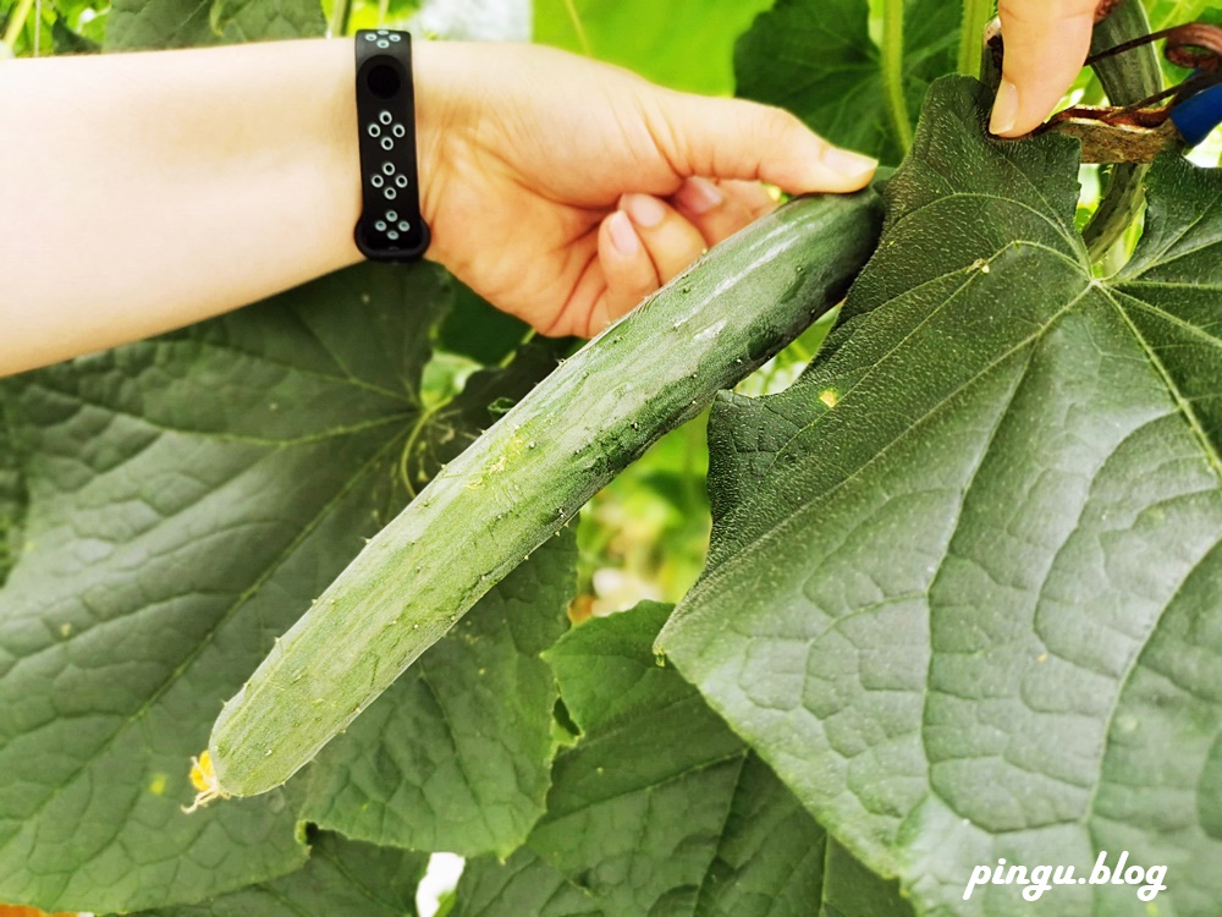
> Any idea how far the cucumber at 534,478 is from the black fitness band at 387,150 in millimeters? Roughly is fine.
135 mm
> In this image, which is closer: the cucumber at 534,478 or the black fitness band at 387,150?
the cucumber
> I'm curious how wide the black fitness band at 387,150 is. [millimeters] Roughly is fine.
15 mm
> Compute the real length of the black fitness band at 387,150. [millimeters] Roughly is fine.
65 mm
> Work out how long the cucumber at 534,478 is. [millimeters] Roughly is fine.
200 mm
